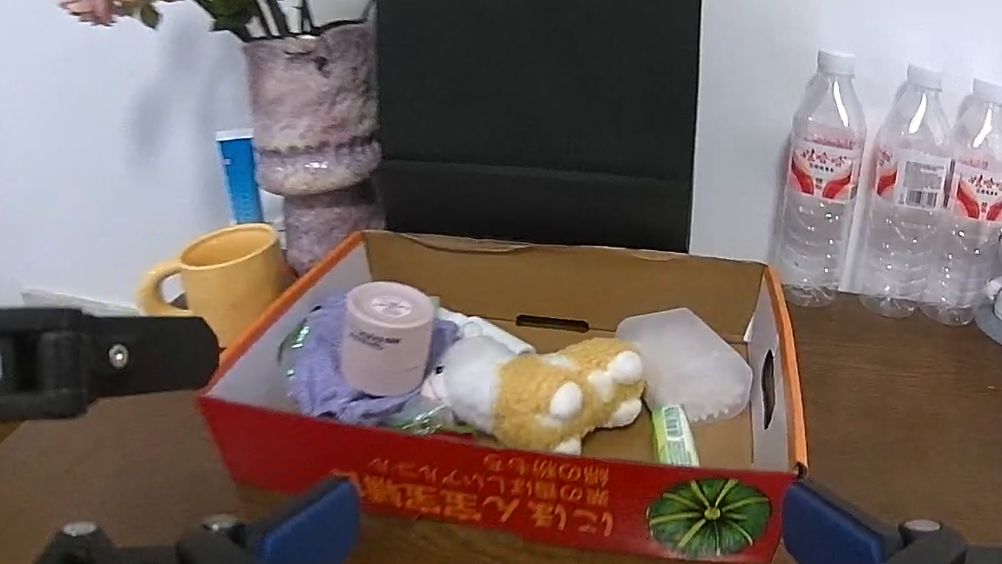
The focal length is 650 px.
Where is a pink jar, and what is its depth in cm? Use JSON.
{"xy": [387, 341], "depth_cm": 36.7}
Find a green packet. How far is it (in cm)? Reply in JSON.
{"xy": [673, 433], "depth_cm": 34.3}
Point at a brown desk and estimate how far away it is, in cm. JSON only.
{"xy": [922, 485], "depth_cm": 36.1}
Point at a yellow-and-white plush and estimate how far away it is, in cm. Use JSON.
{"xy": [565, 390], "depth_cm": 35.6}
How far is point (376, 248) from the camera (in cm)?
52.1
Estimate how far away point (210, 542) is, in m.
0.078
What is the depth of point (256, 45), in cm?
48.1
